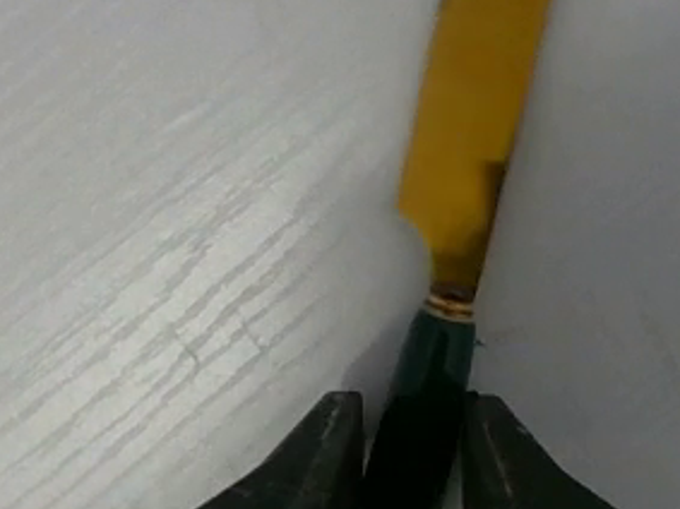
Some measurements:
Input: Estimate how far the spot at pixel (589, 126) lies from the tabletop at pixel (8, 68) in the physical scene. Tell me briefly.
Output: Estimated: 0.090 m.
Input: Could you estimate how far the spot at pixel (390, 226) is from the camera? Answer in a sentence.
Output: It's about 0.147 m away.
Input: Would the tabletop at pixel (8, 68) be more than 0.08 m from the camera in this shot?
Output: Yep
